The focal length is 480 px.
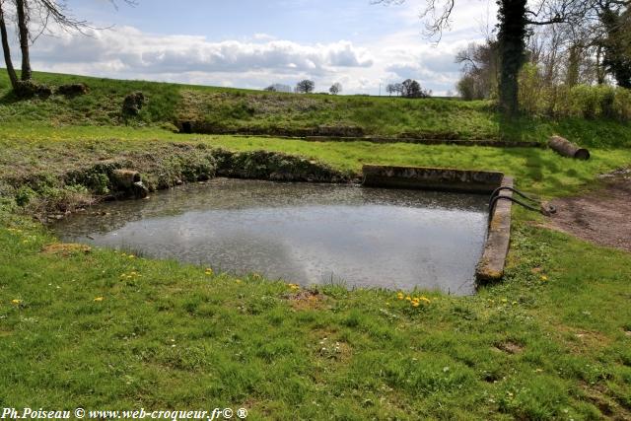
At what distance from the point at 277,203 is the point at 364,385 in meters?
11.1

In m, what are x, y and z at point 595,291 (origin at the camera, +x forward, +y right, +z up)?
(7.52, 4.41, -1.28)

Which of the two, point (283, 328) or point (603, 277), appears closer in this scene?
point (283, 328)

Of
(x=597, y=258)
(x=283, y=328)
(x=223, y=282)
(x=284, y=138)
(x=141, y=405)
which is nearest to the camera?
(x=141, y=405)

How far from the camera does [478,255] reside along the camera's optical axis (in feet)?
34.6

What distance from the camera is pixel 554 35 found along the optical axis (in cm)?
3516

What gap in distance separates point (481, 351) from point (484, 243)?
21.1 feet

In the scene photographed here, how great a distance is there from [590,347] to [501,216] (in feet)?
20.6

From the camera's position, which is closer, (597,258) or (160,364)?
(160,364)

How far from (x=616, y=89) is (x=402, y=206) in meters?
23.3

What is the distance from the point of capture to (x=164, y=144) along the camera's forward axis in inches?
793

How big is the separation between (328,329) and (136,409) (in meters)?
2.49

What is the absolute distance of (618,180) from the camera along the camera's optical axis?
61.8 ft

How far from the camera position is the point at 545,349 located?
224 inches

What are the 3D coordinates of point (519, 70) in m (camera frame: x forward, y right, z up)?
(28.00, 11.96, 8.23)

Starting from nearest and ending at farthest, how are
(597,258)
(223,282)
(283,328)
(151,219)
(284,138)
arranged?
(283,328), (223,282), (597,258), (151,219), (284,138)

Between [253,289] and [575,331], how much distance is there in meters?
4.49

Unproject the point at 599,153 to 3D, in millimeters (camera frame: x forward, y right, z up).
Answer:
(23797, 14204, 2856)

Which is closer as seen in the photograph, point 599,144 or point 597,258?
point 597,258

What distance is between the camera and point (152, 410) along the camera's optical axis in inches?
176

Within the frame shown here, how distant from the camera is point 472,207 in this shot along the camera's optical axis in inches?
621

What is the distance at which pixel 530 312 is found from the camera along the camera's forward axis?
22.5 ft

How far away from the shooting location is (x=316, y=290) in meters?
7.40
